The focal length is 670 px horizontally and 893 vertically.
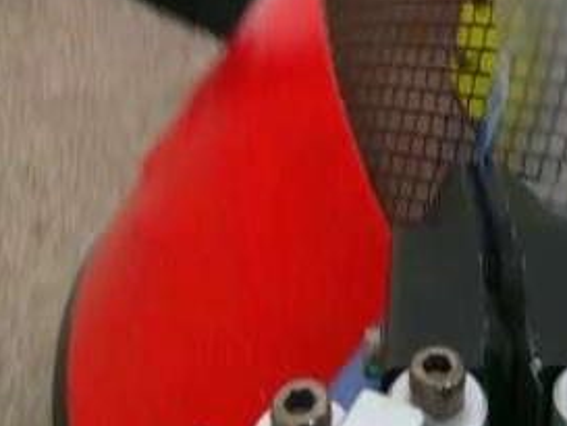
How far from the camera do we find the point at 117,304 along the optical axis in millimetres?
215

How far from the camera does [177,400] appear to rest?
187 mm

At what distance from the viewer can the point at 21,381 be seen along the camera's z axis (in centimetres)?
35.9

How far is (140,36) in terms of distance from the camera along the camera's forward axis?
1.708ft

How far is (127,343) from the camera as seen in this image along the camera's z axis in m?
0.207

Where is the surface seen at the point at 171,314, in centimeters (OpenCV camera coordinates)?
(-2.9, 2.1, 19.3)

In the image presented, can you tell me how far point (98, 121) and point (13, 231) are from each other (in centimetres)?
8.8

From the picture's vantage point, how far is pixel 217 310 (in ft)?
0.586

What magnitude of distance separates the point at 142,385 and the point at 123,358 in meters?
0.012

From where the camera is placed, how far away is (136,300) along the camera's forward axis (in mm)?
207

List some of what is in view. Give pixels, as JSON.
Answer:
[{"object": "trash bin", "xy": [387, 52]}]

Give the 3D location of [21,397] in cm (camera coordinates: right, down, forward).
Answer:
(-12.2, 6.6, 35.5)

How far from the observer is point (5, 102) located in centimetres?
43.1
